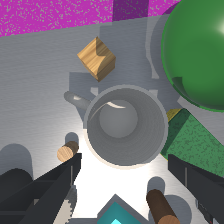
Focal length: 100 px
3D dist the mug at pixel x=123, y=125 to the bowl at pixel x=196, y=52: 6.5 in
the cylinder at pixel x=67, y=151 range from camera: 5.6 in
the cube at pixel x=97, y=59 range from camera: 5.1 in
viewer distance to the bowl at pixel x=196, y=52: 6.4 in
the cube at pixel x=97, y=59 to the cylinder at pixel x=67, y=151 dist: 5.2 in
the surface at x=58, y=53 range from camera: 6.5 in
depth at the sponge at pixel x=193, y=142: 5.3 in
